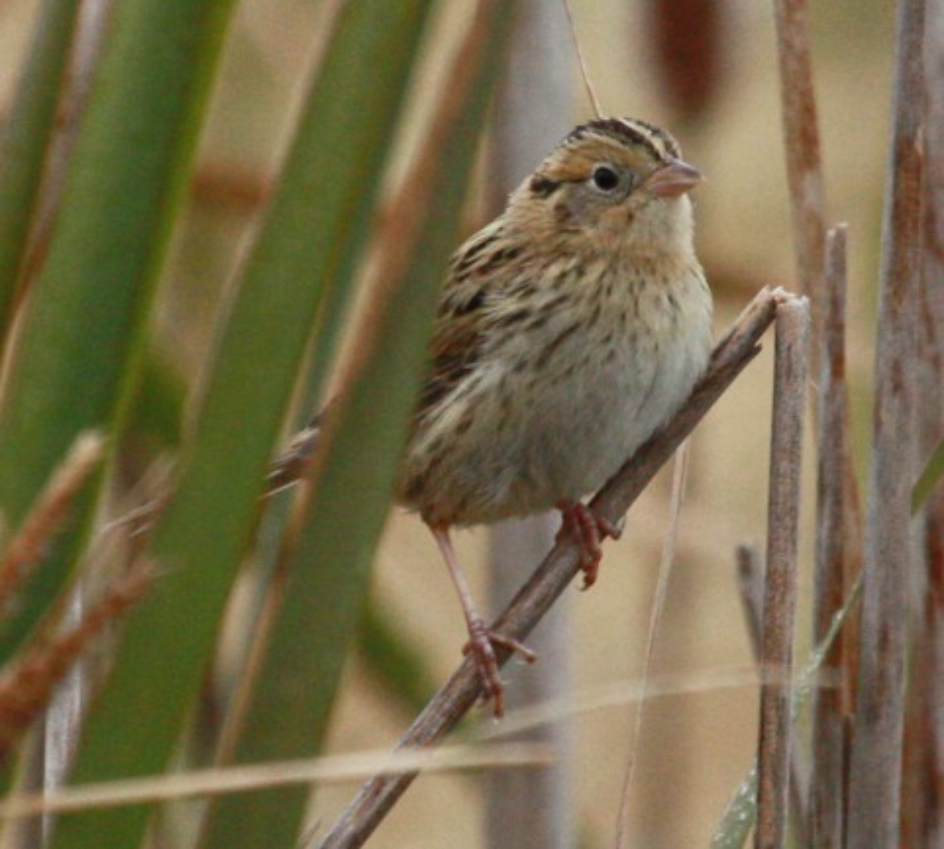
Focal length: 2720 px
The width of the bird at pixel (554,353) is 4.2 cm.
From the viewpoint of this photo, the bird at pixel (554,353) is 43.0 cm away.
